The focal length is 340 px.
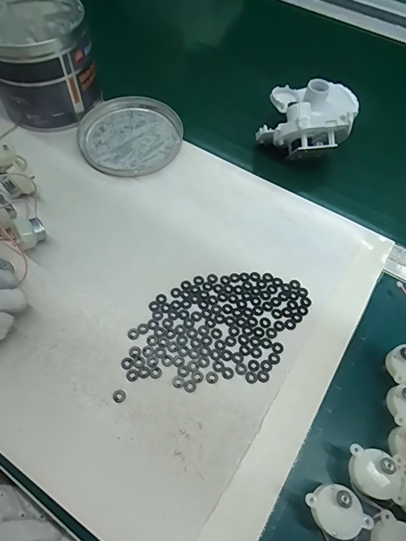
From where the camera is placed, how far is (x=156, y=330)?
1.025 ft

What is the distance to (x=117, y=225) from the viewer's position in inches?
14.04

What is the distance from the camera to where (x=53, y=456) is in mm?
253

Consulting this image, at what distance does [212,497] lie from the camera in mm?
248

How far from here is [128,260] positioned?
0.343 metres

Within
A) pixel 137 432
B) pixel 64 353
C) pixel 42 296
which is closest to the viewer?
pixel 137 432

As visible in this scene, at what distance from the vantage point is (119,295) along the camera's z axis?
1.070ft

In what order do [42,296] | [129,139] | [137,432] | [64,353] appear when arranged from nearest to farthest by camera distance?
[137,432]
[64,353]
[42,296]
[129,139]

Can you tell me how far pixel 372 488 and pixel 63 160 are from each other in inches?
17.41

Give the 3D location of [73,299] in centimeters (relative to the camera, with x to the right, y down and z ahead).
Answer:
(-12.8, 2.9, 32.4)

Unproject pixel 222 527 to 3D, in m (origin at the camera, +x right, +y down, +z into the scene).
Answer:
(0.014, 0.192, 0.241)

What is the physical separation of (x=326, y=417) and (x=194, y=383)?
0.115 metres

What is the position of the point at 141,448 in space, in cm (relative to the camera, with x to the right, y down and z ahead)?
(-5.0, 14.4, 26.0)

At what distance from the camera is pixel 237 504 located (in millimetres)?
249

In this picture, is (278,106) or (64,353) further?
(278,106)

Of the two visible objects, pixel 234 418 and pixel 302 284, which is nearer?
pixel 234 418

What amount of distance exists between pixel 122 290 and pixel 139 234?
64mm

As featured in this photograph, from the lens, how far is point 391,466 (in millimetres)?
242

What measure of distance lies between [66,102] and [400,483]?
1.644 feet

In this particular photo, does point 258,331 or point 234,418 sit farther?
point 258,331

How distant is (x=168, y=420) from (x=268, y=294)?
0.503 ft

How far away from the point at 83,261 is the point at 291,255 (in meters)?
0.218

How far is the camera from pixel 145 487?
0.249m
